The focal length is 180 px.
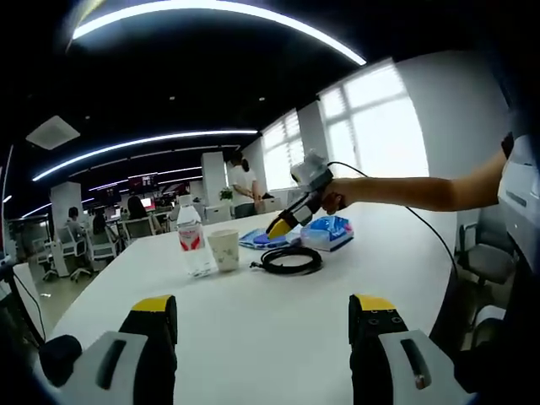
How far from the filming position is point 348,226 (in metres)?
0.50

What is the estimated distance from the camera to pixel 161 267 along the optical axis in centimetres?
42.1

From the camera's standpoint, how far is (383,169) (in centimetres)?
211.0

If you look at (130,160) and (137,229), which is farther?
(130,160)

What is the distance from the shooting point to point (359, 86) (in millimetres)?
2028

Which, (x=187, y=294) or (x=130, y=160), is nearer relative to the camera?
(x=187, y=294)

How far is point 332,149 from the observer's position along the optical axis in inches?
117.76

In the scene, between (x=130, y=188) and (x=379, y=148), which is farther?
(x=130, y=188)

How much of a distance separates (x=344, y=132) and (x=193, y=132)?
356.2cm

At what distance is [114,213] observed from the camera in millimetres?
2847

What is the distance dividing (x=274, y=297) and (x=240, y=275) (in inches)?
4.63

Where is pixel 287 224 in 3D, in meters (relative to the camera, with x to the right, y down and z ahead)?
(0.040, 0.020, 0.356)

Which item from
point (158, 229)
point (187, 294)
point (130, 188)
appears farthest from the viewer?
point (130, 188)

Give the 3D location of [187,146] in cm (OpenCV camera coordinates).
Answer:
(-245.6, -208.5, 483.8)

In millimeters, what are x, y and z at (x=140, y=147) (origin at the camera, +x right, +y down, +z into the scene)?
(-3456, -1820, 3707)

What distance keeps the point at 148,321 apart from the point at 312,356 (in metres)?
0.15

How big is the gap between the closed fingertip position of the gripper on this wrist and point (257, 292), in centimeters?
17.8

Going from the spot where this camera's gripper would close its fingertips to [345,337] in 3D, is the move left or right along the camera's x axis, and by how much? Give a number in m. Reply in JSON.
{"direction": "right", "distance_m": 0.089}

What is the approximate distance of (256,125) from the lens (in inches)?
185.29

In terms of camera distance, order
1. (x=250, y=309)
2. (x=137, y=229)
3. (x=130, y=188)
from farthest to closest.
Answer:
(x=130, y=188) > (x=137, y=229) > (x=250, y=309)

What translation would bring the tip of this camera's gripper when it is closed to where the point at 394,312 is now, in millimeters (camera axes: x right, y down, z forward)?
(71, 3, -57)

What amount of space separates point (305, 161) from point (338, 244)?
237 millimetres

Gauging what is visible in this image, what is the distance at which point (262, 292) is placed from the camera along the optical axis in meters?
0.28

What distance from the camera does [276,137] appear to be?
4.67 meters

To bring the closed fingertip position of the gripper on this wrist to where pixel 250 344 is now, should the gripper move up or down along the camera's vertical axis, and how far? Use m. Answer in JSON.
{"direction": "down", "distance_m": 0.098}

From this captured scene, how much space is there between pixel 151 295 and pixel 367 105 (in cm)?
308.6

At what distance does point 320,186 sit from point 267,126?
5.14 m
